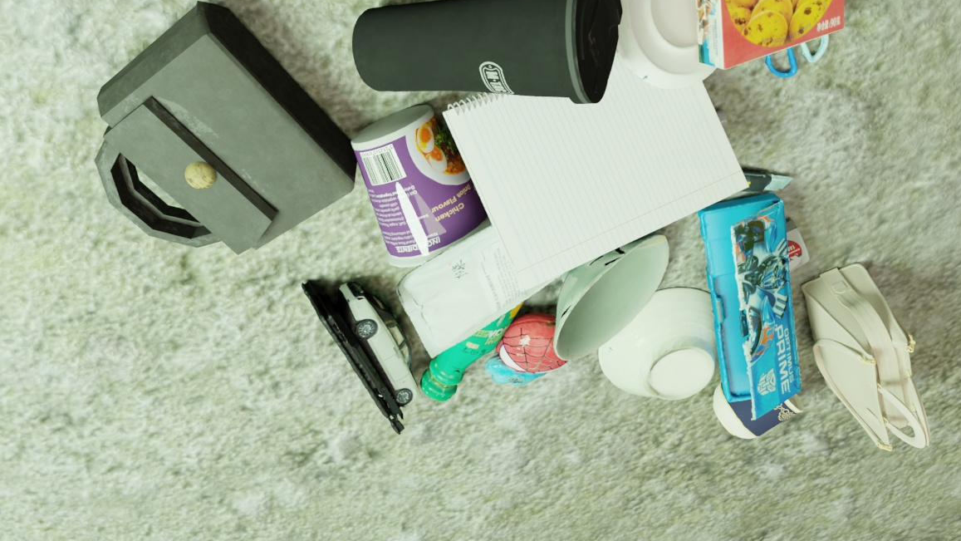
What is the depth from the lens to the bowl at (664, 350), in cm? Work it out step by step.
Edges: (597, 350), (716, 350)
True size across the view ~ 14.6 cm
Size in pixels = 716 - 597 = 119 px
Focal length ~ 760 px
Distance from the camera = focal length * true size / size in pixels = 760 * 14.6 / 119 = 93.2 cm
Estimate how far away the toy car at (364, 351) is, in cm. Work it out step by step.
Edges: (306, 281), (403, 429)
True size across the view ~ 20.0 cm
Size in pixels = sqrt((403 - 306)**2 + (429 - 281)**2) = 177 px
Distance from the camera = focal length * true size / size in pixels = 760 * 20.0 / 177 = 85.9 cm
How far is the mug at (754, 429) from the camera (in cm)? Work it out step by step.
Edges: (713, 399), (802, 411)
True size across the view ~ 11.7 cm
Size in pixels = sqrt((802 - 713)**2 + (411 - 399)**2) = 90 px
Distance from the camera = focal length * true size / size in pixels = 760 * 11.7 / 90 = 98.8 cm
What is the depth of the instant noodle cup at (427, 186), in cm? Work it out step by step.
Edges: (378, 119), (439, 254)
True size across the view ~ 14.2 cm
Size in pixels = sqrt((439 - 378)**2 + (254 - 119)**2) = 148 px
Distance from the camera = focal length * true size / size in pixels = 760 * 14.2 / 148 = 72.9 cm
